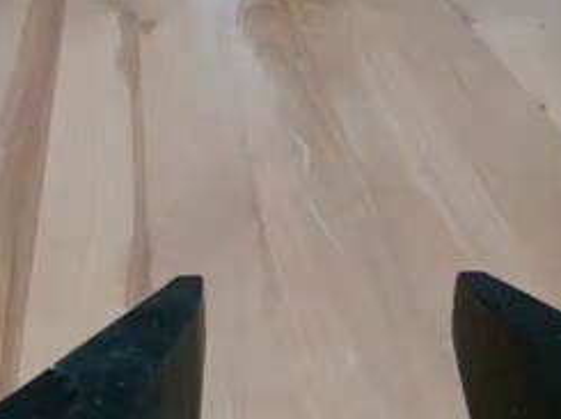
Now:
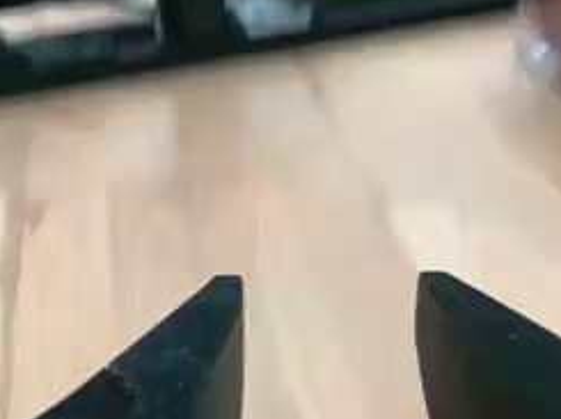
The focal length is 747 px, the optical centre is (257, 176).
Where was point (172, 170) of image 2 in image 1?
out of view
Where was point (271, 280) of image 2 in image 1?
[372, 73]
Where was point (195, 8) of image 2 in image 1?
out of view
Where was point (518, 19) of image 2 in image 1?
out of view
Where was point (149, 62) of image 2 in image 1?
out of view
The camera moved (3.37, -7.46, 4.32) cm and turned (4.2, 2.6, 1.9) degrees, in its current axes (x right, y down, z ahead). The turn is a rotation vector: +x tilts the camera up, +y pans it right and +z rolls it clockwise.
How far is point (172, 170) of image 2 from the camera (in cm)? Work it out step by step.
In image 1: out of view, so can't triangulate
Estimated depth ≈ 43.3 cm
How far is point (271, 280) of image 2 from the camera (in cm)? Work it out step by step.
In image 1: (372, 73)
Lens distortion: small
With the camera's turn undone = (372, 73) rotated by (-4.2, -2.6, -1.9) degrees = (334, 126)
Parallax in y = 126 − 280 = -154 px
Pixels from centre = 126 − 176 = -50 px
Depth = (focal length × move down − pixels from centre × move ahead) / parallax = (747 × (-7.46) − (-50) × 4.32) / (-154) = (-5572.62 − (-216)) / (-154) = -5356.62 / (-154) = 34.8 cm
